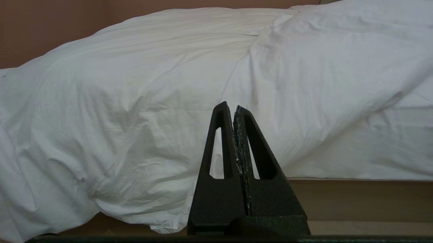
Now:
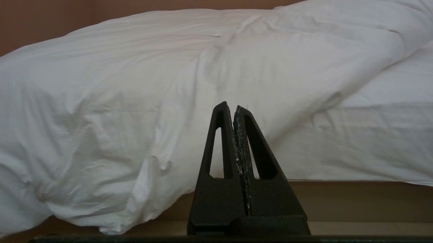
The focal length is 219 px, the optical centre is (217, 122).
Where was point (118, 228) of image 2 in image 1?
[175, 226]
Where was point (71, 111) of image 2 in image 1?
[127, 108]
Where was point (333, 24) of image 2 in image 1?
[382, 23]
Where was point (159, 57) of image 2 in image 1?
[209, 55]
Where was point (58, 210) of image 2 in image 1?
[107, 207]
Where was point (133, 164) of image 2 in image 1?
[190, 162]
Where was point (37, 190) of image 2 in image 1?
[90, 187]
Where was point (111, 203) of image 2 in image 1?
[165, 200]
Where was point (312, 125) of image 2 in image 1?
[367, 124]
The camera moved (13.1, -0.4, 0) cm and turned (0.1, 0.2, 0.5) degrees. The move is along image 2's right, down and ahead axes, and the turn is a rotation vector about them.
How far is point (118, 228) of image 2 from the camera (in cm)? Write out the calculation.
In image 1: (175, 226)
Lens distortion: small
Corrected for the turn = (175, 226) rotated by (-0.1, -0.2, -0.5) degrees = (175, 227)
Shift in x = 175 − 118 = 57 px
Pixels from centre = 175 − 217 = -42 px
Depth = (focal length × move right − pixels from centre × move ahead) ÷ shift = (219 × 13.1 − (-42) × 0) ÷ 57 = (2868.9 − 0) ÷ 57 = 2868.9 ÷ 57 = 50.3 cm
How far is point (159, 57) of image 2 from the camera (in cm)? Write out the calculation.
In image 1: (209, 55)
Lens distortion: small
Corrected for the turn = (209, 55) rotated by (-0.1, -0.2, -0.5) degrees = (208, 55)
Shift in x = 208 − 159 = 49 px
Pixels from centre = 208 − 217 = -9 px
Depth = (focal length × move right − pixels from centre × move ahead) ÷ shift = (219 × 13.1 − (-9) × 0) ÷ 49 = (2868.9 − 0) ÷ 49 = 2868.9 ÷ 49 = 58.5 cm
